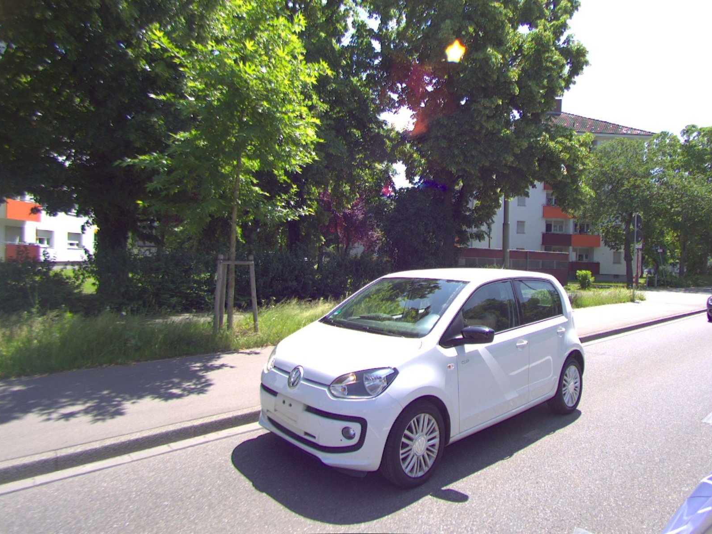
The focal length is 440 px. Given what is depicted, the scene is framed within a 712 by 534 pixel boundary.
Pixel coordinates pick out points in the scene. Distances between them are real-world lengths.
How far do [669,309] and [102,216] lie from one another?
58.9ft

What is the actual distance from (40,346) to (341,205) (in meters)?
20.5

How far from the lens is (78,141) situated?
887cm

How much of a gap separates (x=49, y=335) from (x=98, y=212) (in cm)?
814

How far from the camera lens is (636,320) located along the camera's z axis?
11693 millimetres

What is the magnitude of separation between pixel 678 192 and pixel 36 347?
36060mm

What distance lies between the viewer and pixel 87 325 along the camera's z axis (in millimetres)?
6157

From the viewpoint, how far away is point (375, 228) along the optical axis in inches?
649

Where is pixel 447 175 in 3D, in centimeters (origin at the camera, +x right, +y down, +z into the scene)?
(391, -377, 1871)

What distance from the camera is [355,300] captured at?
4.48m

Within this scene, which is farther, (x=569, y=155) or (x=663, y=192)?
(x=663, y=192)

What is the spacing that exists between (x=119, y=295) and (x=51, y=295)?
120 cm

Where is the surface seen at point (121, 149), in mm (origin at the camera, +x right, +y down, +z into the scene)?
(-4964, -2397, 9424)

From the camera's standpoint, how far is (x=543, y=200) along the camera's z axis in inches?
1721

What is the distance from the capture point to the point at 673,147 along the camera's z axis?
3122 cm

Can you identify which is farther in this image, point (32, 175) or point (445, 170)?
point (445, 170)

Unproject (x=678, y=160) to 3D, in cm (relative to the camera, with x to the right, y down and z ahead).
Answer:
(2368, -749, 3202)

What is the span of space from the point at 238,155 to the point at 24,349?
3799 mm

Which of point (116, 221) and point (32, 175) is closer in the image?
point (32, 175)

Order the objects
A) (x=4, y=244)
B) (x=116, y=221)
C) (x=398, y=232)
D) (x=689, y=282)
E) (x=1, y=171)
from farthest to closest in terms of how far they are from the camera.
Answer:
(x=689, y=282) → (x=4, y=244) → (x=398, y=232) → (x=116, y=221) → (x=1, y=171)

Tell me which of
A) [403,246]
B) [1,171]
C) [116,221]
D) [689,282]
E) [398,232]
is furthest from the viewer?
[689,282]

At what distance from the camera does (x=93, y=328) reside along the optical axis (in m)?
6.03

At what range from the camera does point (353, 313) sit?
4457 millimetres
